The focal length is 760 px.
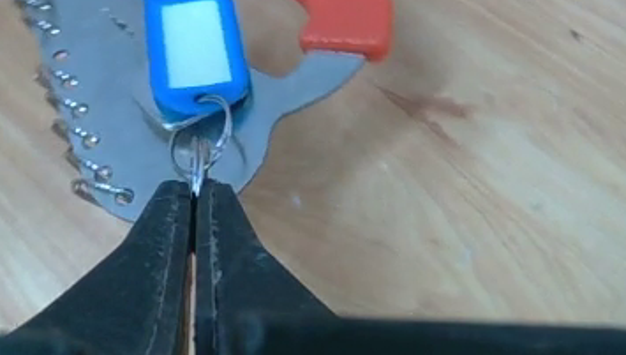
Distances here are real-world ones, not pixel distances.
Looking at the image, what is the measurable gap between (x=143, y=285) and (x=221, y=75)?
79 millimetres

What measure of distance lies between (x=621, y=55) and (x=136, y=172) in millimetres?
133

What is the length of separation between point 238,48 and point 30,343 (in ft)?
0.45

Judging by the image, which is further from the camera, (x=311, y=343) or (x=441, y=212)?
(x=441, y=212)

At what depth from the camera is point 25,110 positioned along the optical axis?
0.22 metres

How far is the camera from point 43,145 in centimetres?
21.6

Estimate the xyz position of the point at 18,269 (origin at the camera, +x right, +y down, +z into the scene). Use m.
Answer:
(-0.085, 0.027, 0.211)

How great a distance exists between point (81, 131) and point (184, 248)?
9.2 centimetres

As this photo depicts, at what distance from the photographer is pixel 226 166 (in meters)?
0.18

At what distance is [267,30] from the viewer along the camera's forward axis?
0.721ft

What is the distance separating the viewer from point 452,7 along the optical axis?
219 millimetres

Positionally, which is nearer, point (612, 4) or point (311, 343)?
point (311, 343)

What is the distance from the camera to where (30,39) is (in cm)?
22.2

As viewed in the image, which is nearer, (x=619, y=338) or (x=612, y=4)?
(x=619, y=338)

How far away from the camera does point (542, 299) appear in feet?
0.68

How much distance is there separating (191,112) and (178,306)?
82 mm

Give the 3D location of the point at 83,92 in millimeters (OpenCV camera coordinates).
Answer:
(-60, -22, 191)

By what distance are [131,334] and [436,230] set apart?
0.14 m

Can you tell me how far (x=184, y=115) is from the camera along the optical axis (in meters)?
0.17

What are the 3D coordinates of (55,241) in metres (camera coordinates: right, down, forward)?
(-0.074, 0.018, 0.212)

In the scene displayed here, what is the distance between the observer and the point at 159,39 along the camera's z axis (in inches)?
6.46
